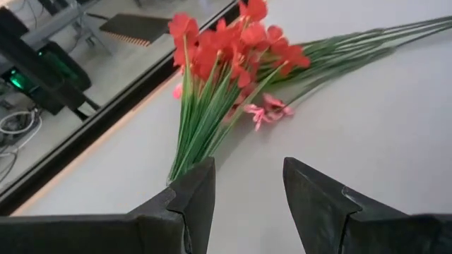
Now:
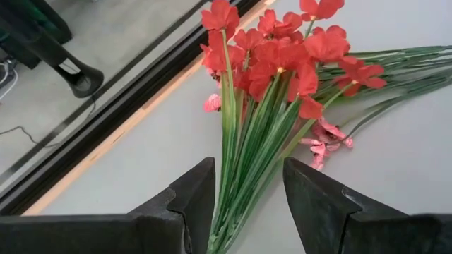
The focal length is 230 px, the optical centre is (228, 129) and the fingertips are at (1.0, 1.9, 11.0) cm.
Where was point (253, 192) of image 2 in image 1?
[207, 146]
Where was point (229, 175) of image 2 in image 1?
[184, 134]
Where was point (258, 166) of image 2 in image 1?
[207, 126]
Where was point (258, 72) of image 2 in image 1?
[205, 57]
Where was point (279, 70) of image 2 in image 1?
[218, 53]
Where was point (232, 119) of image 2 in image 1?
[185, 96]
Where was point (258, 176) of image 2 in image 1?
[209, 135]
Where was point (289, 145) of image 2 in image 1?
[235, 113]
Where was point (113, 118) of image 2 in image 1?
[106, 118]
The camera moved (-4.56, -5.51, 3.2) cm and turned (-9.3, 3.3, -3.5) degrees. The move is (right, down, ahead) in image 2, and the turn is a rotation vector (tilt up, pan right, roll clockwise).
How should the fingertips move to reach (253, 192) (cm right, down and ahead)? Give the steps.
In image 1: (207, 146)
Lens distortion: small
With the camera's turn undone = (207, 146) rotated by (9.3, -3.3, 3.5) degrees = (194, 107)
Disparity in y = 107 − 192 = -85 px
Pixels from centre = 107 − 129 = -22 px
Depth = (focal length × move down − pixels from centre × move ahead) ÷ disparity = (230 × (-5.51) − (-22) × 3.2) ÷ (-85) = (-1267.3 − (-70.4)) ÷ (-85) = -1196.9 ÷ (-85) = 14.1 cm
Right of the camera = (x − centre x) × depth ÷ focal length = (253 − 228) × 14.1 ÷ 230 = 1.5 cm
Down from the camera = (y − centre y) × depth ÷ focal length = (192 − 129) × 14.1 ÷ 230 = 3.9 cm
Offset = (right, down, depth) − fingertips = (1.5, 3.9, 14.1) − (1.0, 1.9, 11.0) = (0.5, 2.0, 3.1) cm
If I closed now, would that point be between the fingertips? no
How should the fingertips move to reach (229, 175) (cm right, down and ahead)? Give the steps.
In image 1: (184, 134)
Lens distortion: small
With the camera's turn undone = (184, 134) rotated by (9.3, -3.3, 3.5) degrees = (170, 93)
Disparity in y = 93 − 175 = -82 px
Pixels from centre = 93 − 129 = -36 px
Depth = (focal length × move down − pixels from centre × move ahead) ÷ disparity = (230 × (-5.51) − (-36) × 3.2) ÷ (-82) = (-1267.3 − (-115.2)) ÷ (-82) = -1152.1 ÷ (-82) = 14.0 cm
Right of the camera = (x − centre x) × depth ÷ focal length = (229 − 228) × 14.0 ÷ 230 = 0.1 cm
Down from the camera = (y − centre y) × depth ÷ focal length = (175 − 129) × 14.0 ÷ 230 = 2.8 cm
Offset = (right, down, depth) − fingertips = (0.1, 2.8, 14.0) − (1.0, 1.9, 11.0) = (-0.9, 0.9, 3.0) cm
If I closed now, would that point be between the fingertips? no
